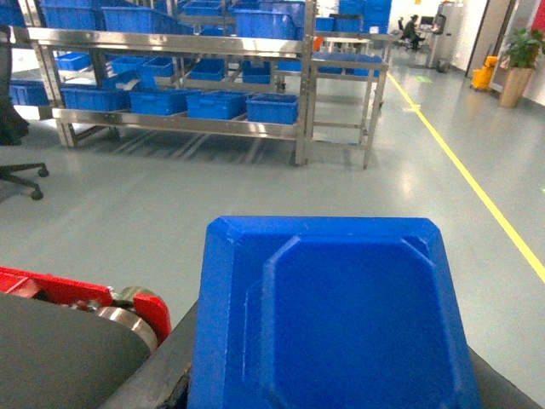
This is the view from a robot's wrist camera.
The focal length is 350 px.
more remote of point (334,294) and point (50,65)	point (50,65)
depth of point (306,82)	239.2 centimetres
point (360,381) observed depth	6.2 centimetres
depth of point (162,310)	40.6 centimetres
camera depth of point (320,238)	6.2 centimetres
distance from camera to point (257,229)	6.4 centimetres
